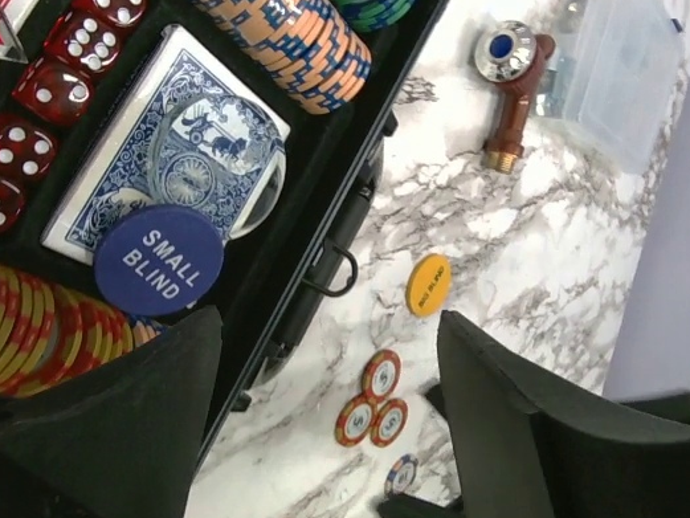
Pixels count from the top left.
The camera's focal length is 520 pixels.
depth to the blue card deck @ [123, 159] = 7.1 in
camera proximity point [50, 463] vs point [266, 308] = Point [50, 463]
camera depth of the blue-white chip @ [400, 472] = 17.0 in
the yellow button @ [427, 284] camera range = 15.0 in
